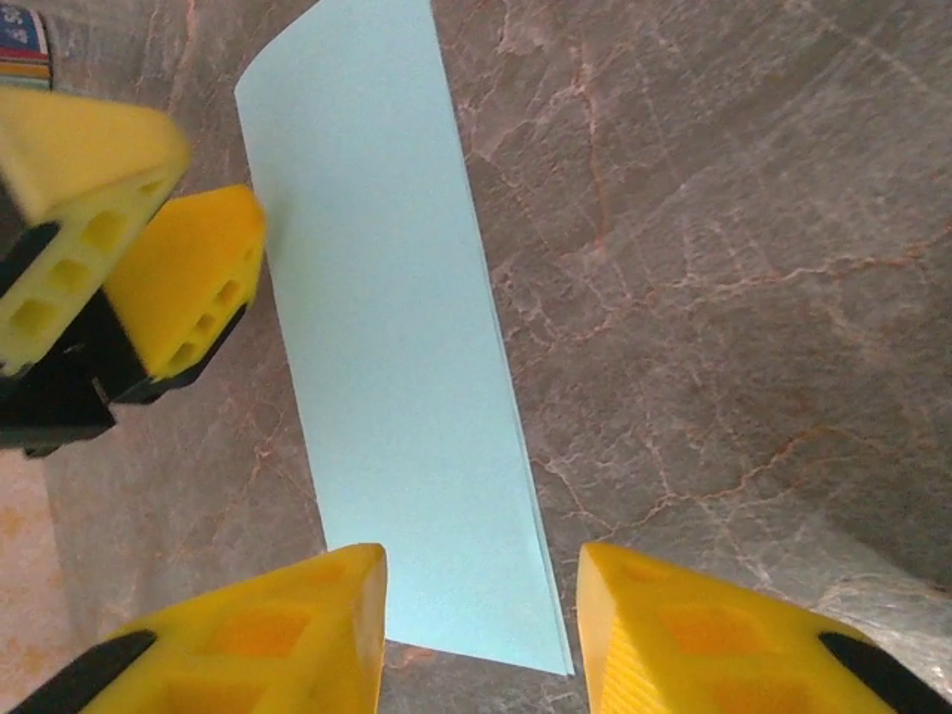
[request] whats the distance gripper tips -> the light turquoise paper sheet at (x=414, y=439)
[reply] 83 mm from the fingertips.
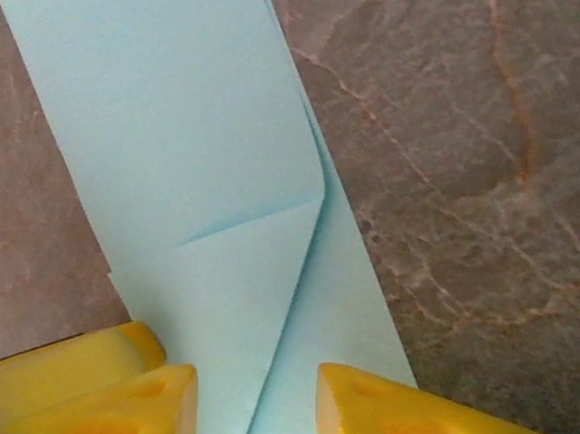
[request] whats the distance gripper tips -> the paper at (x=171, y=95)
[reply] 65 mm from the fingertips.
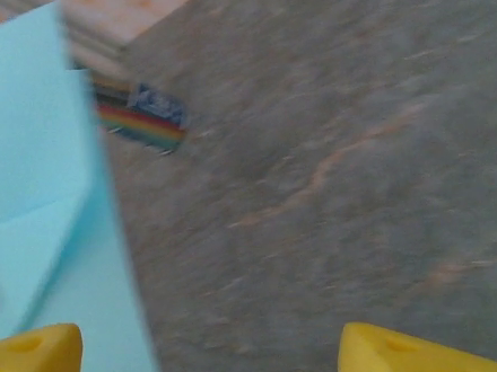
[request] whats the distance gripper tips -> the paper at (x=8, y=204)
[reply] 143 mm from the fingertips.
